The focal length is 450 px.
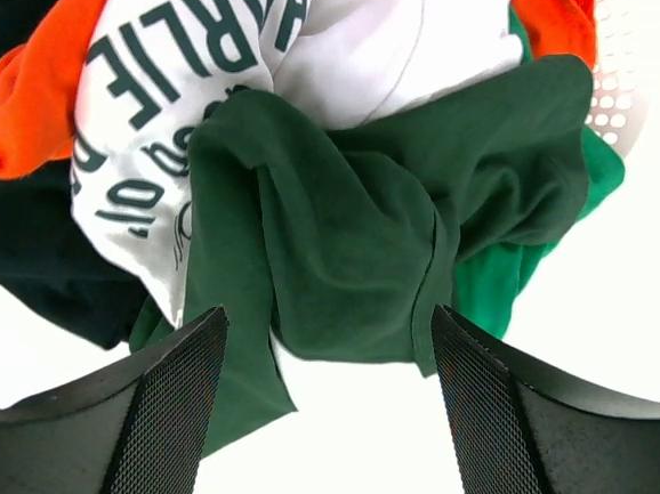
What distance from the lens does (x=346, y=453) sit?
0.430 metres

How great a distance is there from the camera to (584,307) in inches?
17.18

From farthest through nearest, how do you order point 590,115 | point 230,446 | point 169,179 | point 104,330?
point 230,446 > point 590,115 > point 104,330 > point 169,179

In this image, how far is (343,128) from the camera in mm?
188

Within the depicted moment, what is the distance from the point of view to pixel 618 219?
0.411 meters

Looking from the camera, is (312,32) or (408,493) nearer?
(312,32)

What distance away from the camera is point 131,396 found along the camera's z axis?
3.13 inches

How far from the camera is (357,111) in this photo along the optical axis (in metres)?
0.184

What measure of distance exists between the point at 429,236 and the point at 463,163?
0.050 m

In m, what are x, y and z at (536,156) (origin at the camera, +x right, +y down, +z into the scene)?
(0.113, -0.049, 0.243)

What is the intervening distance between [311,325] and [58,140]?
114mm

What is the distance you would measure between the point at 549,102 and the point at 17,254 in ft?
0.868

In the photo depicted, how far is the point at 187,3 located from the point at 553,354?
449mm

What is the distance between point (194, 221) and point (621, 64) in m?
0.291

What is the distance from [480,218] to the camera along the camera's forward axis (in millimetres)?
252

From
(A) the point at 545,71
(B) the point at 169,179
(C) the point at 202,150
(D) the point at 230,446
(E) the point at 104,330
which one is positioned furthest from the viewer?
(D) the point at 230,446

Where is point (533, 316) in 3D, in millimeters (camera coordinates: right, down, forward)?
(197, 67, 425)

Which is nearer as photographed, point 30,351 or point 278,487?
point 30,351

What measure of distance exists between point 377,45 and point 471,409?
0.134 m

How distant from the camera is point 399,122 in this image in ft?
0.625

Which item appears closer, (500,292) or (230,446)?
(500,292)

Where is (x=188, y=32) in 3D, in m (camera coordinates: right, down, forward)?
(-0.047, -0.071, 0.149)

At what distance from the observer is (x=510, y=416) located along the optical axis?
8.3 cm
